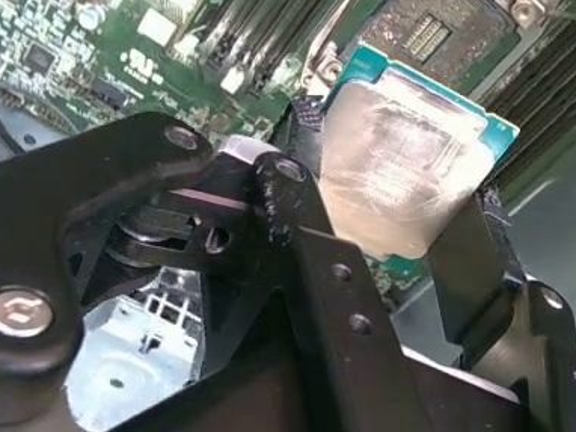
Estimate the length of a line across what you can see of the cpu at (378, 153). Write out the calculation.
Real span ≈ 4.0 cm
Edges: (323, 123), (463, 201)
Span in pixels = √((463 - 323)² + (201 - 123)²) = 160 px
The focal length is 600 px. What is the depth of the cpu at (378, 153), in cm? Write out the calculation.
Distance = focal length · real span / span in pixels = 600 · 4.0 / 160 = 15.0 cm
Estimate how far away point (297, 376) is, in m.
0.075
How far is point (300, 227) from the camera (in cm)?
9.8
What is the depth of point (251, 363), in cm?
7.6
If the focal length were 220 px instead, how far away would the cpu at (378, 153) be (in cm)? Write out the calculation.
Distance = focal length · real span / span in pixels = 220 · 4.0 / 160 = 5.5 cm
